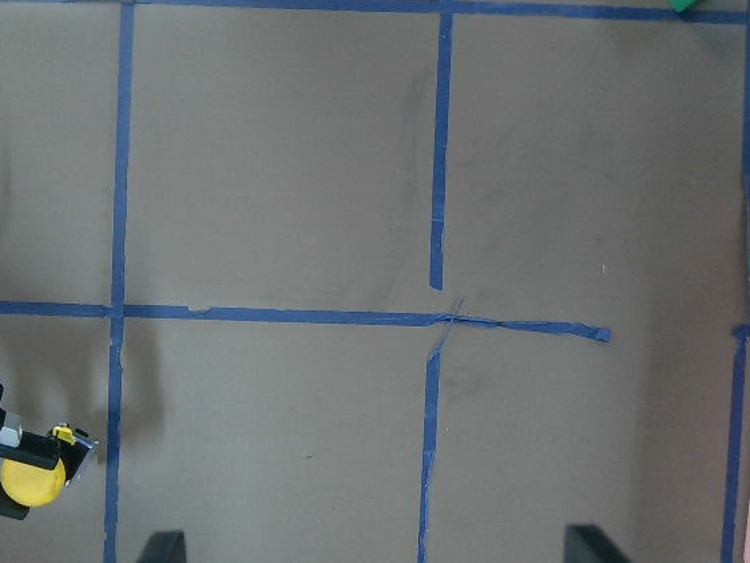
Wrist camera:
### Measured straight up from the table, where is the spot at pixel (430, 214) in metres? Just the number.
0.000

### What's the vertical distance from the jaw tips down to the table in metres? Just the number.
0.317

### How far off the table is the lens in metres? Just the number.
0.475

